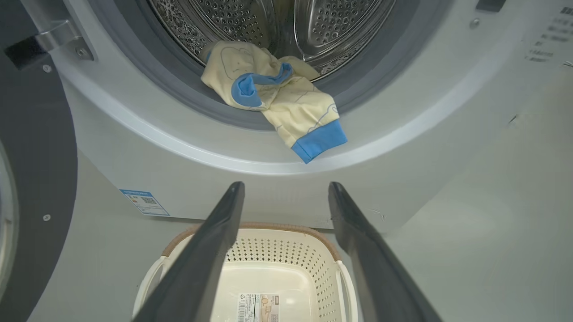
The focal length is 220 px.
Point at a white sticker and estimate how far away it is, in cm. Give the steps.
Pixel: (257, 307)
Edge pixels: (237, 307), (278, 307)
Size in pixels = 278 - 237 = 41 px
True size ≈ 7.8 cm
Distance = focal length × true size / size in pixels = 220 × 7.8 / 41 = 41.9 cm
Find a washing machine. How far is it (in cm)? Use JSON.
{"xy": [432, 66], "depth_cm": 22.1}
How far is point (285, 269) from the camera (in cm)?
45.9
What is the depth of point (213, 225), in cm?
8.0
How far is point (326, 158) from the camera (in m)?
0.332
